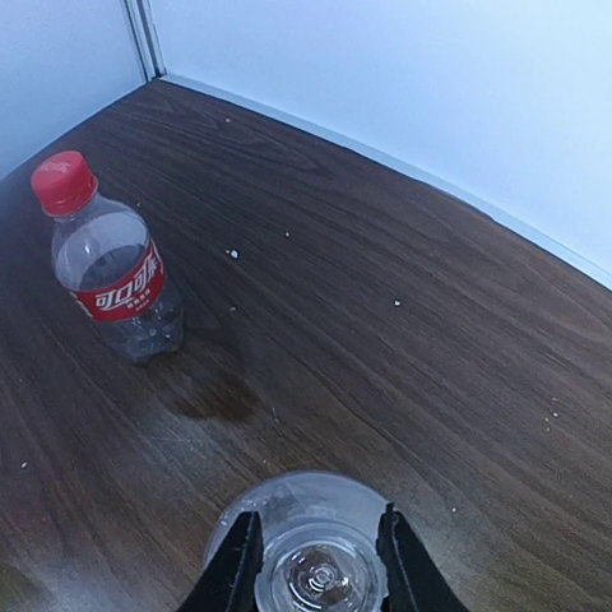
> If a hand at the photo's centre reaches for the bottle at <106, 260>, does it go left or right?
left
> Would the test x > width / 2 evaluate to true for the bottle at <106, 260>?
no
> If the gripper pulled the red cap at <64, 181> sideways toward itself, which way would the red cap at <64, 181> slide, left or right, from the camera's view?
right
> If the camera swivels sideways, in which direction, right or left, is the red cap at <64, 181> lost before it is ever centred?
right
